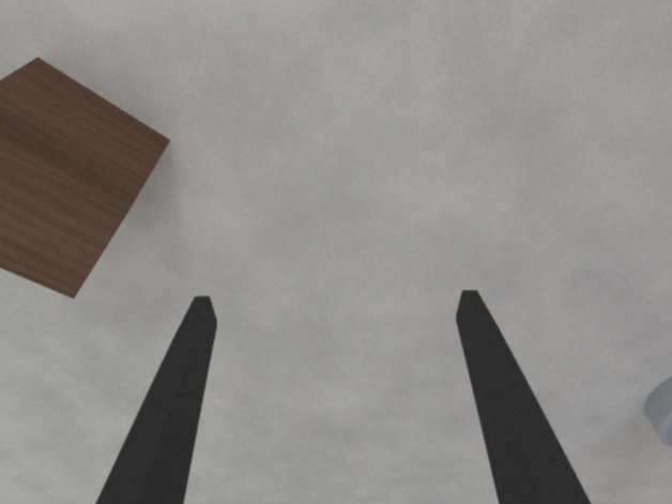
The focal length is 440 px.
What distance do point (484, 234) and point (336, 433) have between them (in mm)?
190

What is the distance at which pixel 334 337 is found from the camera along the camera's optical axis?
246 mm

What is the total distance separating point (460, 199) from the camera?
18.9 centimetres

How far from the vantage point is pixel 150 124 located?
6.49 inches

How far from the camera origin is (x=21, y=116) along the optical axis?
0.128m

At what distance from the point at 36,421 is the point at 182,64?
0.273 meters

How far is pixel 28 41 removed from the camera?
14.5 centimetres

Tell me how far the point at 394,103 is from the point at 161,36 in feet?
0.270

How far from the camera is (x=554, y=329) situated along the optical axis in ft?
0.806

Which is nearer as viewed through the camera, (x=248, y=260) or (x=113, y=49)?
(x=113, y=49)

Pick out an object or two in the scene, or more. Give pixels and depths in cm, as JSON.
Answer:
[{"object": "block", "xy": [61, 174], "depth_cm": 12.4}]

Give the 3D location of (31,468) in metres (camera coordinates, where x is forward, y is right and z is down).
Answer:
(0.339, -0.235, 0.167)

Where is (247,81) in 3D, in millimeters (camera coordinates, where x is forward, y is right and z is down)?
(156, -31, -60)

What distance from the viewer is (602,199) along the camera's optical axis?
19.1 centimetres

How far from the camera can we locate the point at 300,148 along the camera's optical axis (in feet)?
0.565

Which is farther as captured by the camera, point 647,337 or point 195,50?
point 647,337

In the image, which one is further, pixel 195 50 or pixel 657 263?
pixel 657 263

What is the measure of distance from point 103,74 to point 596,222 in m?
0.208
